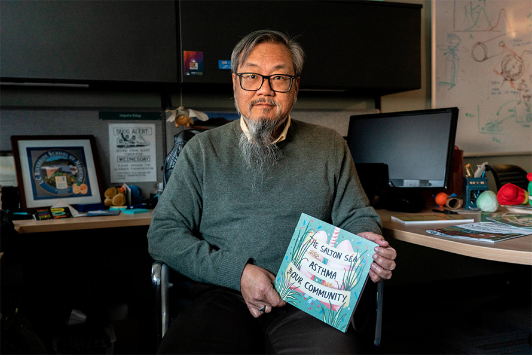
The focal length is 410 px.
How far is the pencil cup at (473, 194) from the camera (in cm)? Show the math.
Opposite edges: (475, 177), (475, 208)
Real size ≈ 13.8 cm
Size in pixels = 208 - 177 = 31 px
Distance from the camera = focal length · real size / size in pixels = 410 · 13.8 / 31 = 182.5 cm
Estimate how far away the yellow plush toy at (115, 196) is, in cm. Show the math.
Opposite edges: (104, 200), (126, 200)
Real size ≈ 10.8 cm
Size in pixels = 126 - 104 = 22 px
Distance from the camera = focal length · real size / size in pixels = 410 · 10.8 / 22 = 201.3 cm
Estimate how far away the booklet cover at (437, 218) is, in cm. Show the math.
Opposite edges: (395, 221), (473, 218)
Real size ≈ 28.8 cm
Size in pixels = √((473 - 395)² + (221 - 218)²) = 78 px
Distance from the camera = focal length · real size / size in pixels = 410 · 28.8 / 78 = 151.4 cm
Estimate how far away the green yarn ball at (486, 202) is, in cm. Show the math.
Opposite edges: (476, 204), (499, 204)
Real size ≈ 9.6 cm
Size in pixels = 499 - 476 = 23 px
Distance from the camera = focal length · real size / size in pixels = 410 · 9.6 / 23 = 171.1 cm
